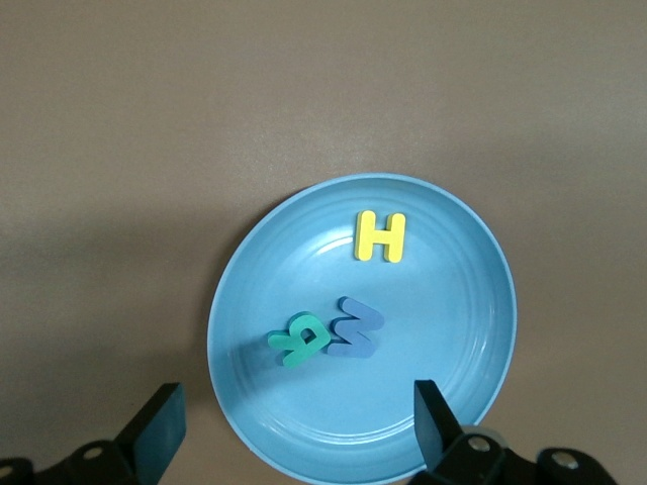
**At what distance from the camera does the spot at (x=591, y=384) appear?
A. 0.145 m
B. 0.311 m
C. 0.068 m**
B.

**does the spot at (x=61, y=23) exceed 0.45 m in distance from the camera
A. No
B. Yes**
A.

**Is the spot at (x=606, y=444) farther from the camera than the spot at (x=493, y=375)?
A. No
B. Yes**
B.

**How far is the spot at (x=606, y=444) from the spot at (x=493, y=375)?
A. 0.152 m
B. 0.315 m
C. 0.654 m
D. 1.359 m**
A.

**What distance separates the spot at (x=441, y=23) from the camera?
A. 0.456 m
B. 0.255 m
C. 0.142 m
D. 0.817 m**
B.

